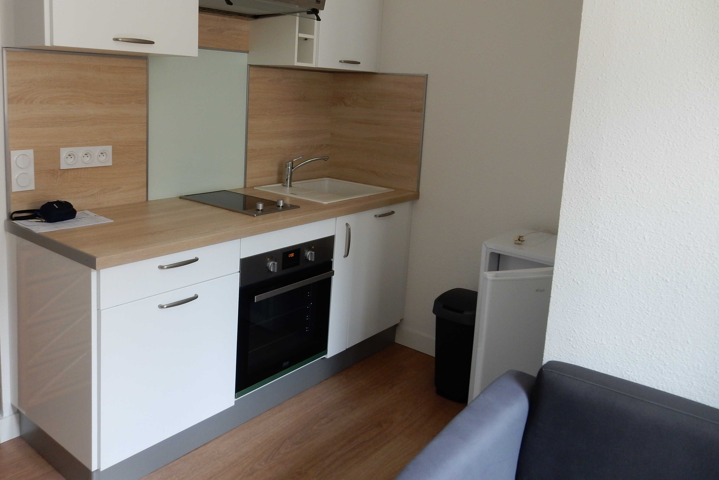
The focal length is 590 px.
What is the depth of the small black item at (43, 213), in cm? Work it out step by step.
Edges: (10, 219), (74, 208)
True span ≈ 25.2 cm
Apparent span = √((74 - 10)² + (219 - 208)²) = 65 px
Depth = focal length · true span / apparent span = 590 · 25.2 / 65 = 228.7 cm
